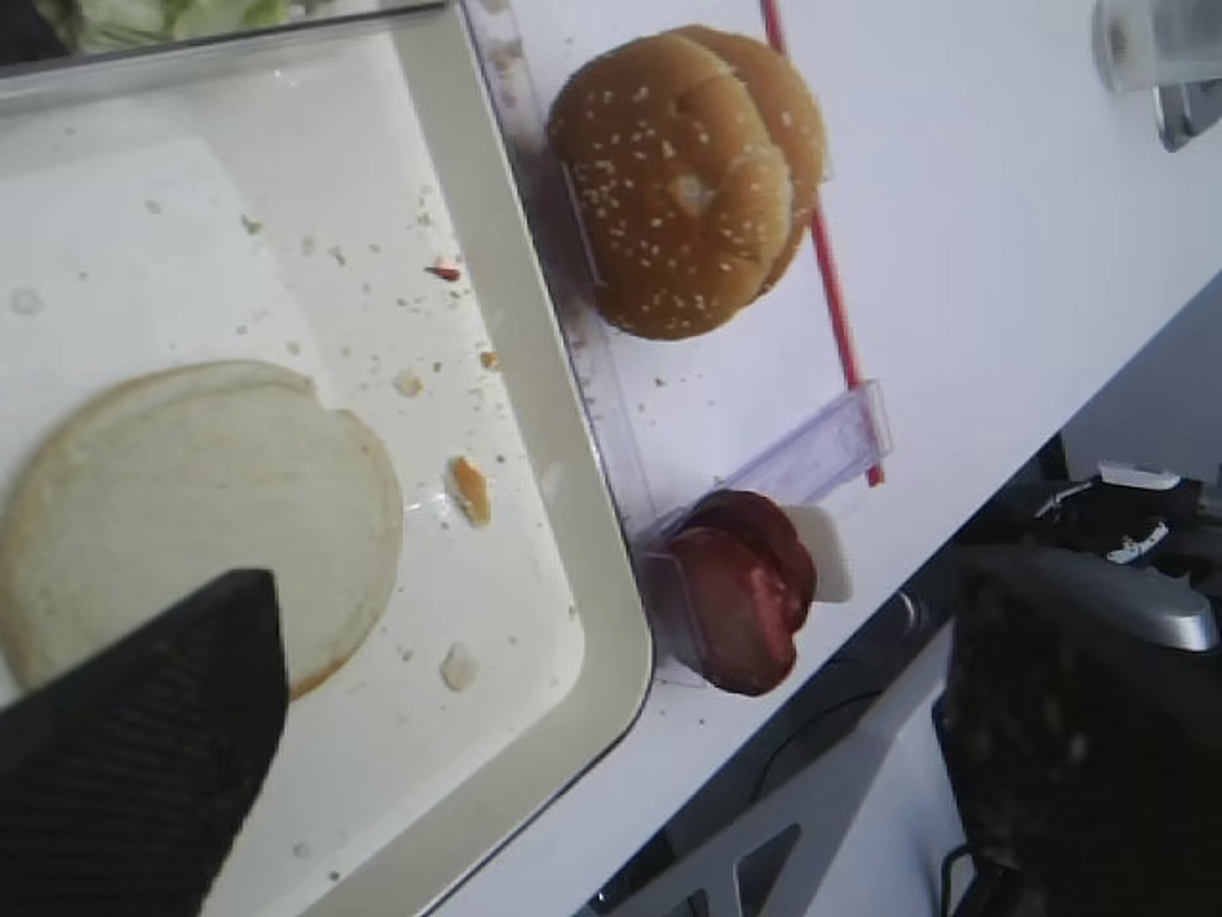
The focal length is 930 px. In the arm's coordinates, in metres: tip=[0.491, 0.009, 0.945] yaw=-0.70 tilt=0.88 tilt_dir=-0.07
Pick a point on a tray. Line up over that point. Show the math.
Tray: pixel (252, 209)
Spot straight below the gripper: (170, 572)
Gap right in the image ~ 0.016 m
Gap up in the image ~ 0.093 m
Image right, in the arm's axes = (cos(yaw), sin(yaw)) = (cos(-0.70), sin(-0.70)) = (0.765, -0.644)
Image up, in the arm's axes = (-sin(yaw), cos(yaw)) = (0.644, 0.765)
Move = gap right * image right + gap up * image up = 0.016 * (0.765, -0.644) + 0.093 * (0.644, 0.765) = (0.072, 0.061) m
New position = tip + move = (0.491, 0.009) + (0.072, 0.061) = (0.563, 0.070) m
Length of the move = sqrt(0.072**2 + 0.061**2) = 0.094 m
Lined up before moving (within 0.02 m)? 0.094 >= 0.02, so no
